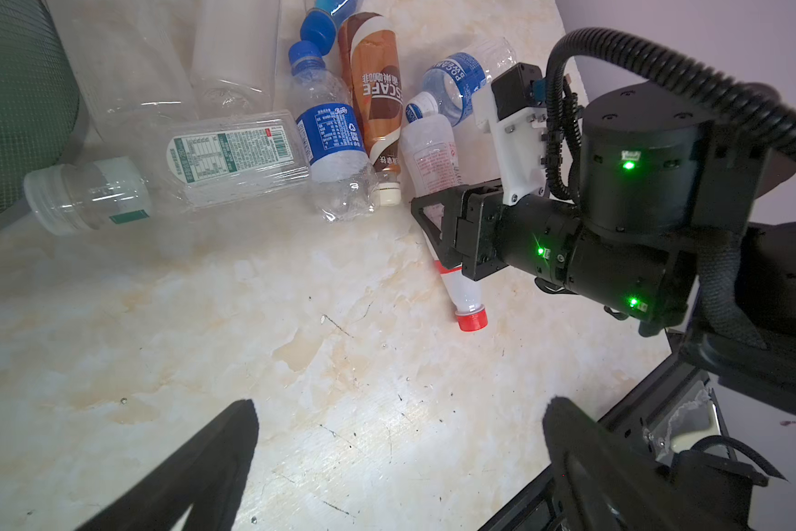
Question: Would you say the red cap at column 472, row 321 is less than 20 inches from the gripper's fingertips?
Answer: yes

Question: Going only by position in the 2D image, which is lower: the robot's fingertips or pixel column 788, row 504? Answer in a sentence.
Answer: Pixel column 788, row 504 is lower in the 2D image.

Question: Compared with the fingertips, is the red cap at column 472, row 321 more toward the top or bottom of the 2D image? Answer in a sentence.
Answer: The red cap at column 472, row 321 is closer to the top edge than the fingertips.

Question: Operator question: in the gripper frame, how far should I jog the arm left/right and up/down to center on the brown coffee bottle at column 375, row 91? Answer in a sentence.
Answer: It's 0.7 inches left and 3.1 inches up.

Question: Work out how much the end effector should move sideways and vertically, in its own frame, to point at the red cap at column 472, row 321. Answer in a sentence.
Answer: Shift 3.2 inches right and 4.9 inches down.

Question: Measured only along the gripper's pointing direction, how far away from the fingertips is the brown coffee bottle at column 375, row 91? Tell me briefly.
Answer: Still 9.8 inches.

